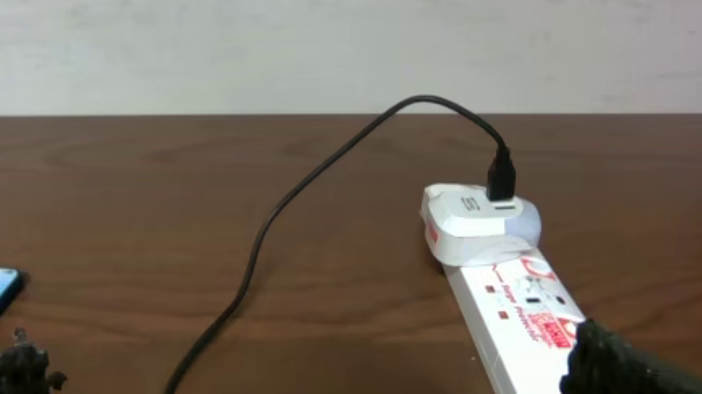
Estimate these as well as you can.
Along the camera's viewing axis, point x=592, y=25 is 0.590 m out.
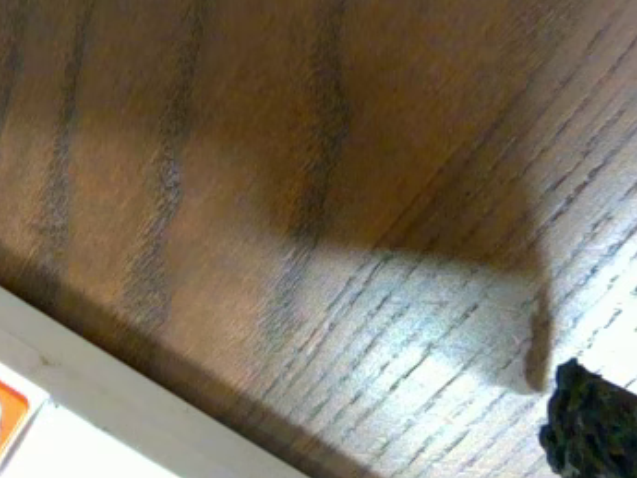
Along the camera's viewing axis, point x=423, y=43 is 0.087 m out.
